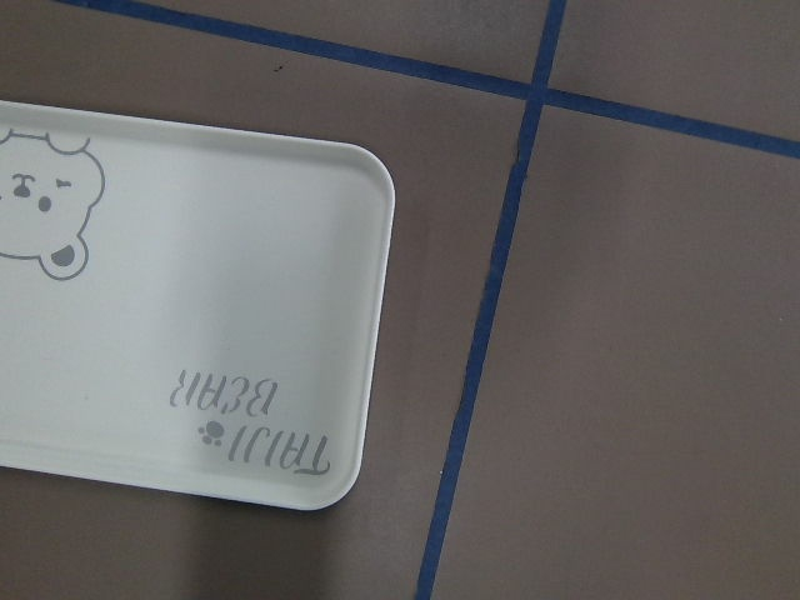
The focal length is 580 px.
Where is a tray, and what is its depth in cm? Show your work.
Position in the image: (193, 269)
Edges: (155, 488), (200, 126)
Apparent size = √((200 − 155)² + (488 − 126)²) = 365 px
True size ≈ 22.7 cm
Distance from the camera = focal length × true size / apparent size = 580 × 22.7 / 365 = 36.1 cm
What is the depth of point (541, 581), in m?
0.36
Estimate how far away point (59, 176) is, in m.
0.36
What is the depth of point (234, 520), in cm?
36.4
